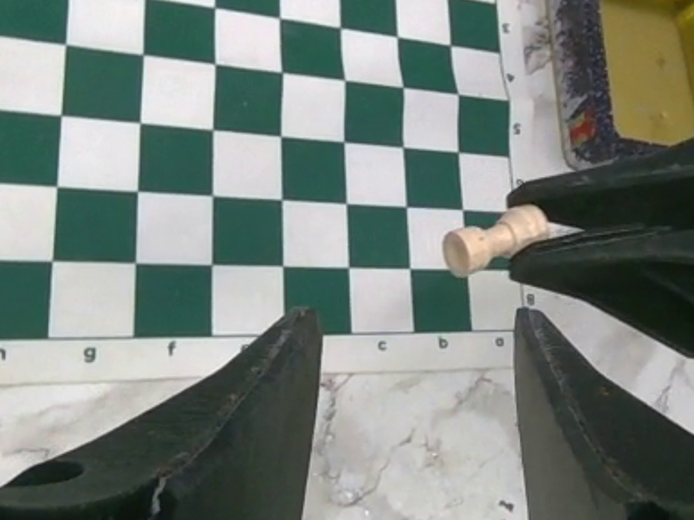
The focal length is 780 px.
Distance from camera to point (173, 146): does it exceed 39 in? No
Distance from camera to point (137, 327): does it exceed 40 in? No
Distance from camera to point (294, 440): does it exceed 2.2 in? Yes
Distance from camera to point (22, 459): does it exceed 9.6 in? Yes
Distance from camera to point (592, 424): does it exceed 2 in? Yes
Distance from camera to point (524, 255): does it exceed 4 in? Yes
